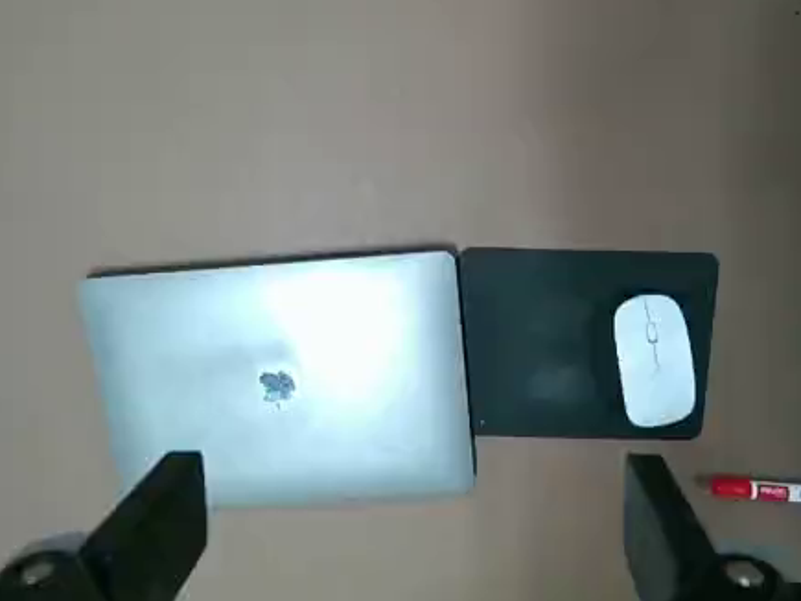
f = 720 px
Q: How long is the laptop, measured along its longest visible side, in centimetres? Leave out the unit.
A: 30.6
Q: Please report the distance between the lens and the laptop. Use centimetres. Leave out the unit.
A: 58.9
